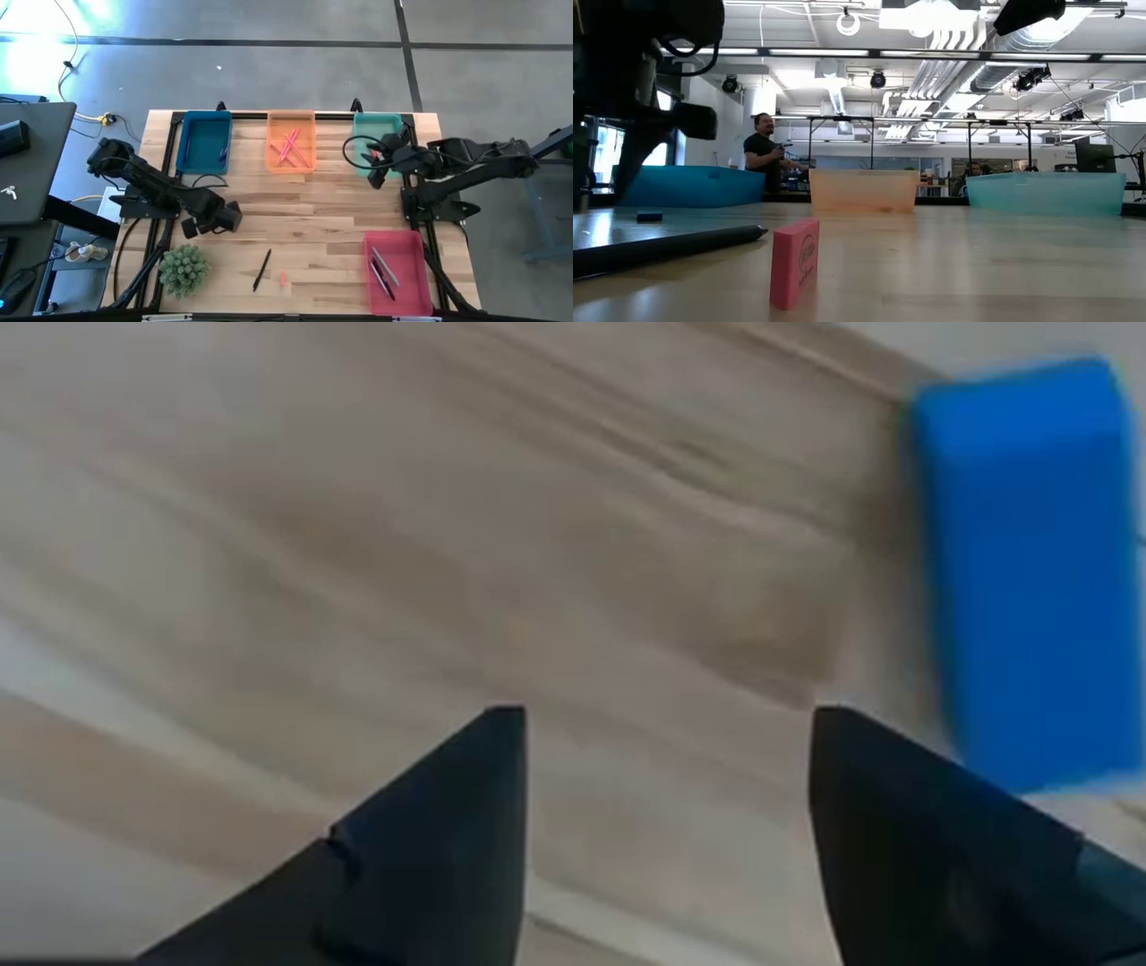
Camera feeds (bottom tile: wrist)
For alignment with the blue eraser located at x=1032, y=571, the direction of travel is right.
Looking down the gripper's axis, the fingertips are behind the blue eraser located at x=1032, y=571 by 1.7 cm.
